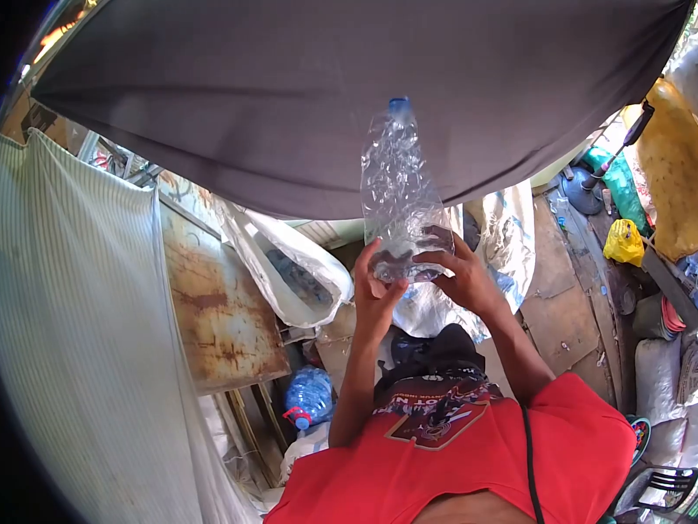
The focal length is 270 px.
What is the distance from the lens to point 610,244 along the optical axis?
114.5 cm

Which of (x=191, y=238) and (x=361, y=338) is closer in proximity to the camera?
(x=361, y=338)

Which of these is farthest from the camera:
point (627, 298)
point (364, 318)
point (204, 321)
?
point (627, 298)

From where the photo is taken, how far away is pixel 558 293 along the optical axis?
1.243 meters

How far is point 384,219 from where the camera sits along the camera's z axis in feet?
1.201

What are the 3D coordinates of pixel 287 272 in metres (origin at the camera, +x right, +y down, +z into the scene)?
(-0.310, 0.054, 1.331)

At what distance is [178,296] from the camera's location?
74.9cm

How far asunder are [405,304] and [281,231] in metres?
0.641

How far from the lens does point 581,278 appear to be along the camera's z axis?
123.1 cm

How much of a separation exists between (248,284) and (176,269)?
1.766ft

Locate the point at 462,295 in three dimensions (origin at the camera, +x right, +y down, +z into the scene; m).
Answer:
(0.156, 0.049, 0.348)

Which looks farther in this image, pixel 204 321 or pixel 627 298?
pixel 627 298

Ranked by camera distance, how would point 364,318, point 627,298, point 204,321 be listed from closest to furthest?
point 364,318
point 204,321
point 627,298

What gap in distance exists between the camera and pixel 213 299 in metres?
0.941

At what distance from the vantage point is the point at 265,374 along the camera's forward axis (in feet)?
3.470

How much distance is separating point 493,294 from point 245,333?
39.57 inches

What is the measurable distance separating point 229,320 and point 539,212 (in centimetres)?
185.8

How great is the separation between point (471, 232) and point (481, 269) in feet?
3.426

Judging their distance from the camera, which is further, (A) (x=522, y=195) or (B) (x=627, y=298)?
(B) (x=627, y=298)

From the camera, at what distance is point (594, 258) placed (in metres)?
1.250

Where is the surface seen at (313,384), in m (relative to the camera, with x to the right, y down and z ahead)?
(-0.197, 0.626, 1.271)

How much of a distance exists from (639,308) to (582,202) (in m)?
0.911

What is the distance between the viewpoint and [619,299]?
3.483ft
